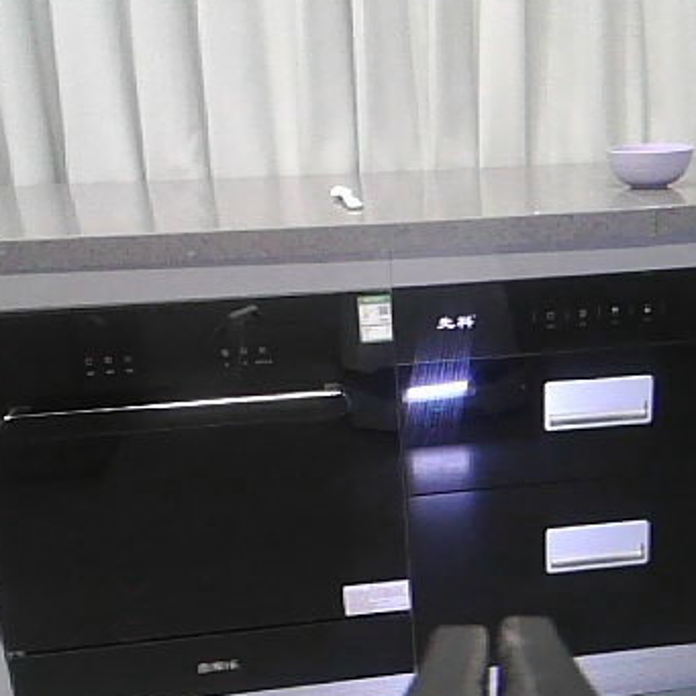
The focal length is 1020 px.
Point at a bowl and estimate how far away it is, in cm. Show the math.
Location: (645, 166)
Endpoints: (611, 166), (686, 166)
Size in the image = 686 - 611 = 75 px
Actual size: about 11.2 cm
Depth = focal length * actual size / size in the image = 1020 * 11.2 / 75 = 152.3 cm
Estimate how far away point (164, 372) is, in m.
1.377
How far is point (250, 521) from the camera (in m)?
1.469
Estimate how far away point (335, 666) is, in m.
1.587
